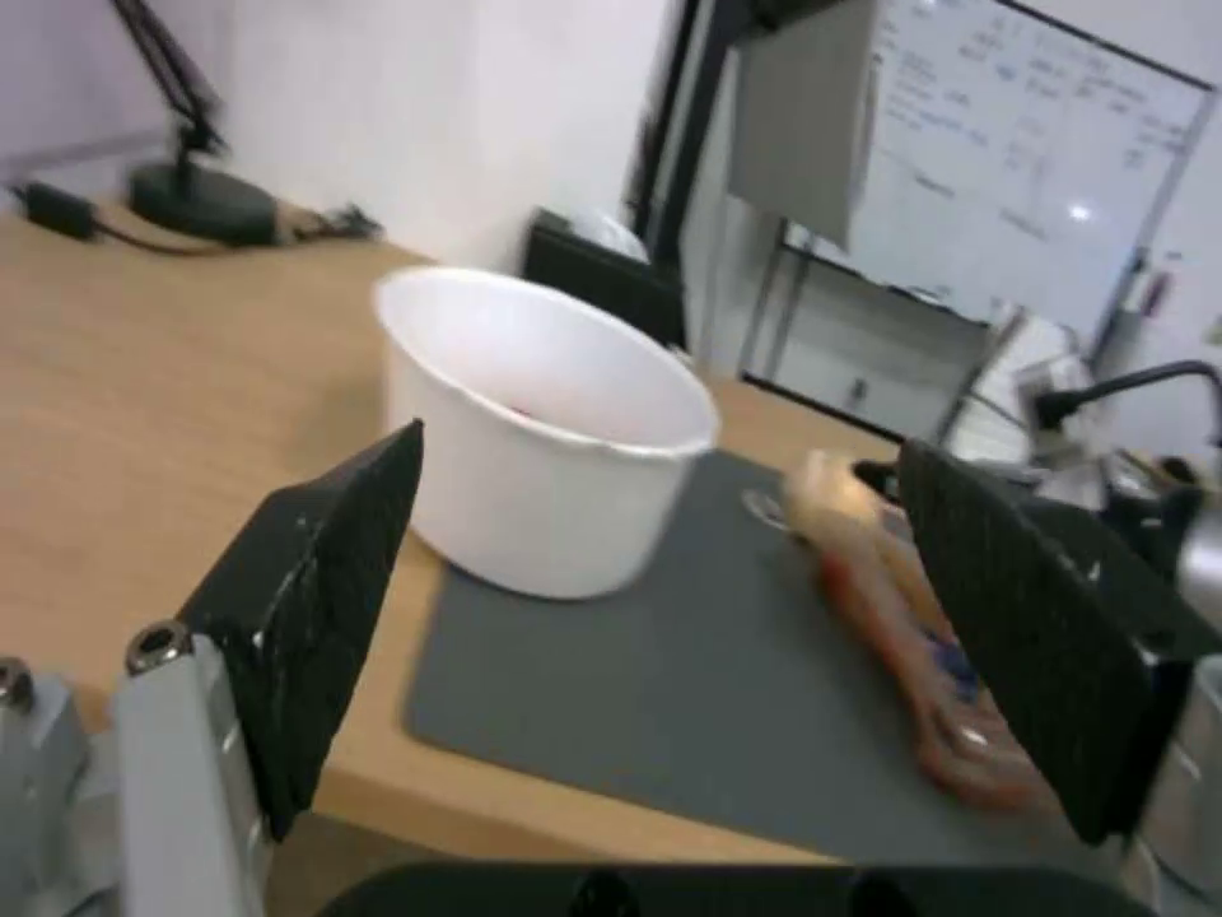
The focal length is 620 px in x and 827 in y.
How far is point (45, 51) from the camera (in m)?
0.739
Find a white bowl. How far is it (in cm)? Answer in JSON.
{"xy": [587, 460], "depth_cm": 34.6}
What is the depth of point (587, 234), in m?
0.776
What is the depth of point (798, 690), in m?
0.403
